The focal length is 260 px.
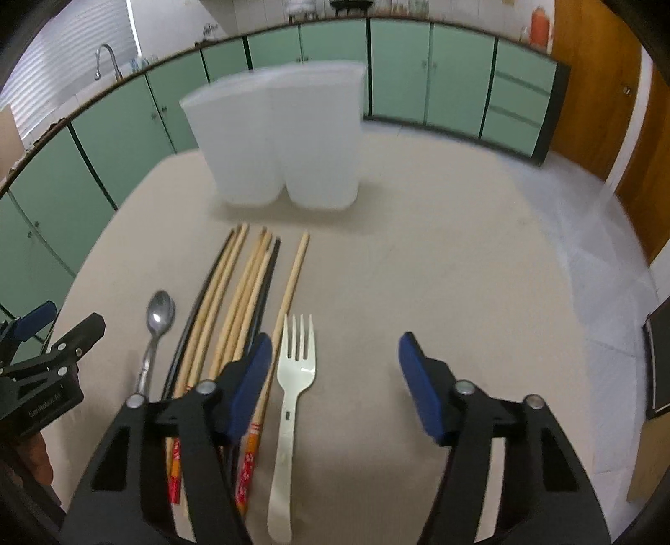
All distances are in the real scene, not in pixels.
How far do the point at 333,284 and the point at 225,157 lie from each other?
0.439 feet

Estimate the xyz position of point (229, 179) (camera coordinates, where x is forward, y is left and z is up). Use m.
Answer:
(0.198, 0.093, 0.083)

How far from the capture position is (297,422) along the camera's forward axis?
0.13 metres

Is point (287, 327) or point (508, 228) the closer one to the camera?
point (287, 327)

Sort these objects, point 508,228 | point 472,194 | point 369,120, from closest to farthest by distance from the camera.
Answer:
point 508,228
point 472,194
point 369,120

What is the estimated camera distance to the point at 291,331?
0.16 meters

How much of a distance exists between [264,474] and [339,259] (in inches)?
6.15

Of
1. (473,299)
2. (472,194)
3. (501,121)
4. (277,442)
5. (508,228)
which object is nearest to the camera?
(277,442)

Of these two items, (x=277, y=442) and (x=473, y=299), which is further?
(x=473, y=299)

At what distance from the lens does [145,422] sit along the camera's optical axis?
0.05 meters

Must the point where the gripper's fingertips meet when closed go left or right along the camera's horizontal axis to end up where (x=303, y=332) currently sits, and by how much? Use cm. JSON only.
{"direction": "left", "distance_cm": 2.2}

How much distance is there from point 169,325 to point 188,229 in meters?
0.11

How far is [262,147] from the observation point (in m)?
0.17

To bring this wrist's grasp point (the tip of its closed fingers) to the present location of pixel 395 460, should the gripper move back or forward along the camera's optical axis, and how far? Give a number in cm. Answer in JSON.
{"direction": "back", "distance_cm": 1.8}

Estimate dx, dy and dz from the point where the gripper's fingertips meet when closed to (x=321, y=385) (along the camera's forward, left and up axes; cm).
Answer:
(1.2, 1.0, -2.8)

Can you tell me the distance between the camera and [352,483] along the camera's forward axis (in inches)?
4.14

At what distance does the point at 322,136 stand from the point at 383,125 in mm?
1607

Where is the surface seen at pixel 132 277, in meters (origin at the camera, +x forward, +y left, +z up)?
(0.200, 0.208, -0.003)

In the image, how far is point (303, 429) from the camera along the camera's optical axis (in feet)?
0.41

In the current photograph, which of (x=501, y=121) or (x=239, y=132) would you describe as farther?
(x=501, y=121)

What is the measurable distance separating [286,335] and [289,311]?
0.02 m

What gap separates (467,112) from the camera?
1158mm

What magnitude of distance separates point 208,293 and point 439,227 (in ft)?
0.65

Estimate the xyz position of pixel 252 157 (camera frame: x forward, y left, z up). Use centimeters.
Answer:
(18.1, 6.6, 9.2)

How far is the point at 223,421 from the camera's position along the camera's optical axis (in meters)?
0.07

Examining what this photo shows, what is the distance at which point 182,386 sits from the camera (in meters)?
0.14

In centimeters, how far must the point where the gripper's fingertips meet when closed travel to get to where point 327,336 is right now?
3.1
